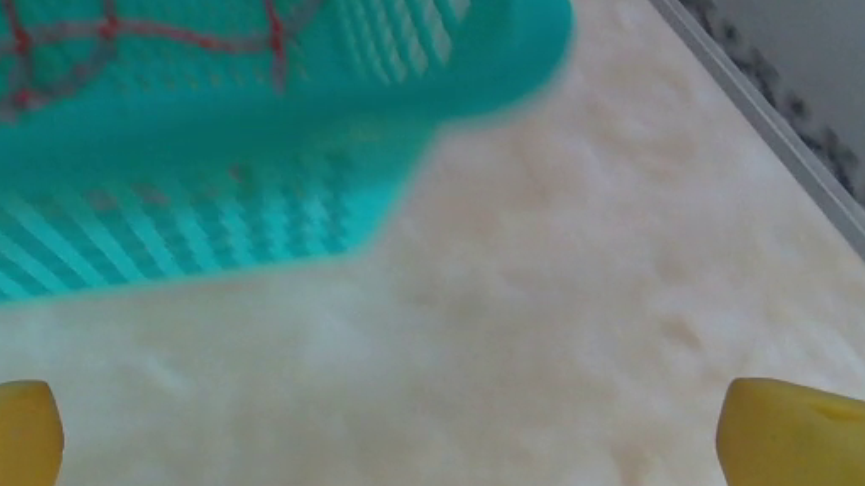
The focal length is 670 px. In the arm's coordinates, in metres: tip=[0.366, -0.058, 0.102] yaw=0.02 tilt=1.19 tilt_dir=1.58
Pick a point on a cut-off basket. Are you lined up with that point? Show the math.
Cut-off basket: pixel (506, 5)
Going straight down, the gripper lands: below the image
Error right in the image ≈ 0.026 m
Error up in the image ≈ 0.087 m
Image right, in the arm's axes = (cos(yaw), sin(yaw)) = (cos(0.02), sin(0.02)) = (1.000, 0.020)
Image up, in the arm's axes = (-sin(yaw), cos(yaw)) = (-0.020, 1.000)
Move = error right × image right + error up × image up = 0.026 × (1.000, 0.020) + 0.087 × (-0.020, 1.000) = (0.024, 0.088) m
Target = tip + move = (0.366, -0.058) + (0.024, 0.088) = (0.390, 0.030) m
Distance to move = √(0.024² + 0.088²) = 0.091 m
Lined up (within 0.02 m)? 0.091 ≥ 0.02, so no
